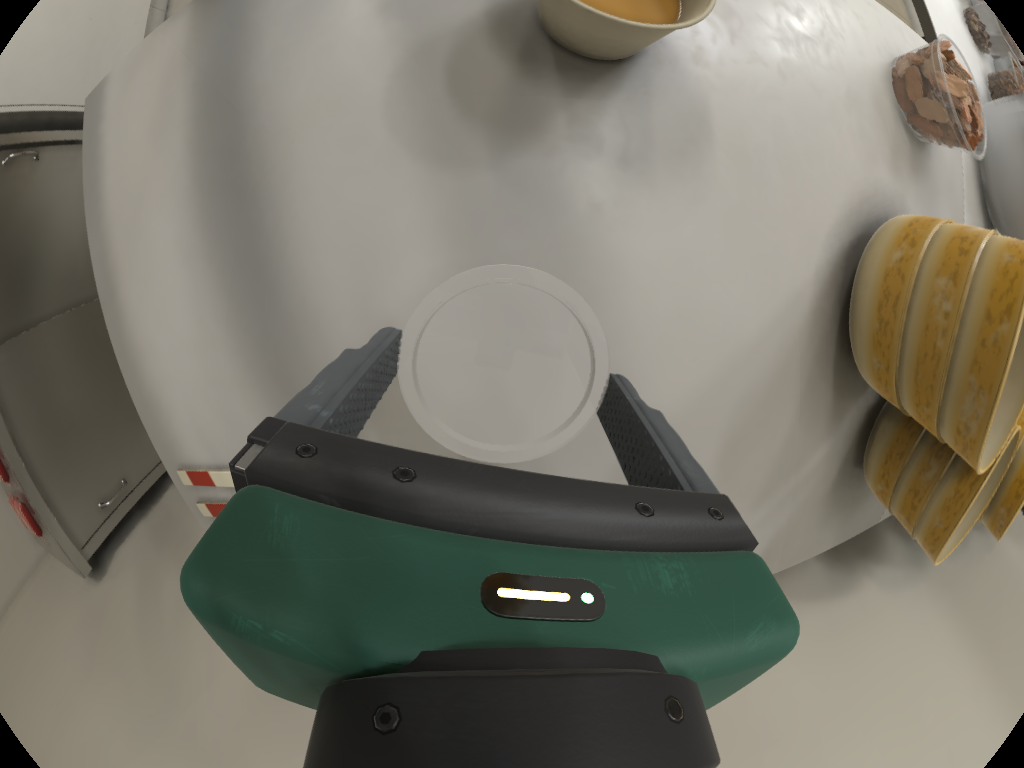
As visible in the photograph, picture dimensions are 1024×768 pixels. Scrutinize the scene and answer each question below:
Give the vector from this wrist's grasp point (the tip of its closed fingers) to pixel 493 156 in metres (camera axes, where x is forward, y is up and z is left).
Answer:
(0.017, 0.139, 0.008)

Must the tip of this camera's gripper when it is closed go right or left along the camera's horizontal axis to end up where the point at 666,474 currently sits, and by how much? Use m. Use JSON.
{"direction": "right", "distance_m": 0.056}

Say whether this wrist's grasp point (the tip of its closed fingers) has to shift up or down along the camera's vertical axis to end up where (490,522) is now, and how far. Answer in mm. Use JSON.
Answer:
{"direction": "down", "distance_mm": 30}

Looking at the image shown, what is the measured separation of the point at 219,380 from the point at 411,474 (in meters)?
0.316

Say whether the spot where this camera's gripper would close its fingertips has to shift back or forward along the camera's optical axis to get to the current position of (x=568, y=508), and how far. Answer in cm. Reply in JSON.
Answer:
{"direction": "back", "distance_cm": 11.7}

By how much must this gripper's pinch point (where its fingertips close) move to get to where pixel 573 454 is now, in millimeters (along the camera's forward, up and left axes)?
(113, -65, -55)

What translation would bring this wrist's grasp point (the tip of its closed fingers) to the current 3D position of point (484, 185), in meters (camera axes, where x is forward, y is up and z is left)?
(0.025, 0.121, 0.013)

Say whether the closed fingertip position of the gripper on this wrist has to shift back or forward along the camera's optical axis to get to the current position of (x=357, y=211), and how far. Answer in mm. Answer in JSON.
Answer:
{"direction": "forward", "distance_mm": 27}

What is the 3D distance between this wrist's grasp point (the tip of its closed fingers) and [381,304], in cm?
11.5

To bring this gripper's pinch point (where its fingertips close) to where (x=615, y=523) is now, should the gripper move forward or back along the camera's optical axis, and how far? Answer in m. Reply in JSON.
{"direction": "back", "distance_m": 0.119}

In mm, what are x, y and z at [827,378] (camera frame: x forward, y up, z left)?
(276, 6, -321)

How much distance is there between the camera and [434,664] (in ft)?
0.111

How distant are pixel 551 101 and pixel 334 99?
0.147 metres

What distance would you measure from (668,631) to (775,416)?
1.113 ft

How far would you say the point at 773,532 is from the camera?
1.214ft

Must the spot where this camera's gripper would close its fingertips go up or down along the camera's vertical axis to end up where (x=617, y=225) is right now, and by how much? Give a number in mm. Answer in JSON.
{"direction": "up", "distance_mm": 100}

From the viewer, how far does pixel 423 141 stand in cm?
19.6

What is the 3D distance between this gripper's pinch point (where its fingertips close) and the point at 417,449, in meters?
0.143

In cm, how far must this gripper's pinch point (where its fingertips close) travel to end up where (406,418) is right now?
12.7

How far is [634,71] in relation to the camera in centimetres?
17.4
